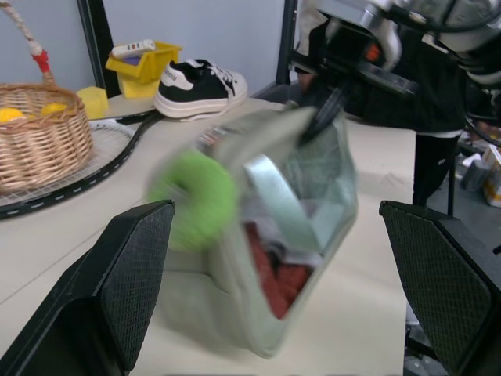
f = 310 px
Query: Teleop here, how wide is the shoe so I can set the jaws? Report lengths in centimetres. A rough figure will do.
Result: roughly 14 cm
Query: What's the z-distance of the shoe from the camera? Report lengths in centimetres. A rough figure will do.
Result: roughly 67 cm
